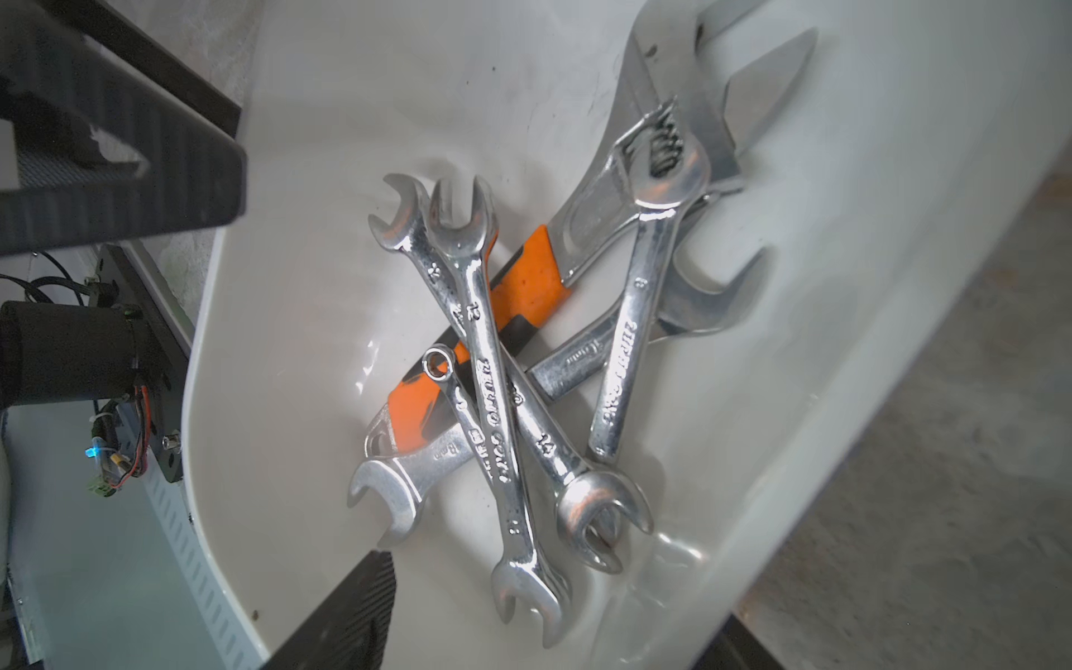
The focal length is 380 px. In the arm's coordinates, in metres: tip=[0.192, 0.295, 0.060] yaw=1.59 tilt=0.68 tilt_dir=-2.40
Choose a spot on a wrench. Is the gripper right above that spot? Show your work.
Wrench: at (589, 487)
Where the gripper would land: (564, 523)
Error right in the image ≈ 0.007 m
Error up in the image ≈ 0.011 m
Image right, in the arm's axes = (cos(yaw), sin(yaw)) = (cos(1.59), sin(1.59)) = (-0.019, 1.000)
Image up, in the arm's axes = (-sin(yaw), cos(yaw)) = (-1.000, -0.019)
Move = error right * image right + error up * image up = 0.007 * (-0.019, 1.000) + 0.011 * (-1.000, -0.019) = (-0.011, 0.007) m
Target = tip + move = (0.192, 0.295) + (-0.011, 0.007) = (0.181, 0.302) m
Distance to move = sqrt((-0.011)^2 + 0.007^2) = 0.013 m
Lined up (within 0.02 m)? 0.013 < 0.02, so yes
